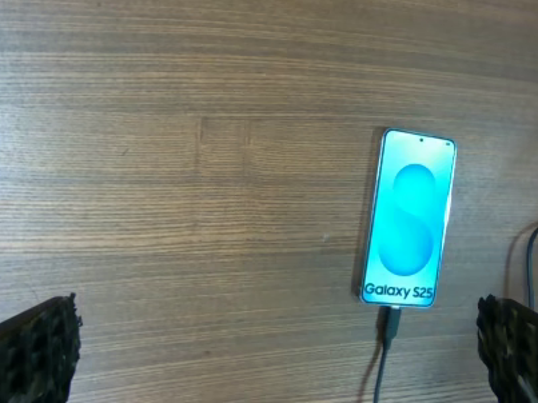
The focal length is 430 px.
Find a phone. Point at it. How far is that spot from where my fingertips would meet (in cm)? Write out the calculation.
Where the fingertips would meet: at (283, 317), depth ~ 9.5 cm
Phone: at (410, 210), depth ~ 36.4 cm
Forward = object depth - fingertip depth = 36.4 - 9.5 = 26.9 cm
Right of the fingertips ~ 10.4 cm
Down from the fingertips ~ 0.5 cm
Straight-line distance = sqrt(forward**2 + right**2 + down**2) = sqrt(26.9**2 + 10.4**2 + 0.5**2) = 28.8 cm
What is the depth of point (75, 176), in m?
0.302
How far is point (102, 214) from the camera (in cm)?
30.7
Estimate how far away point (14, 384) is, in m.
0.080
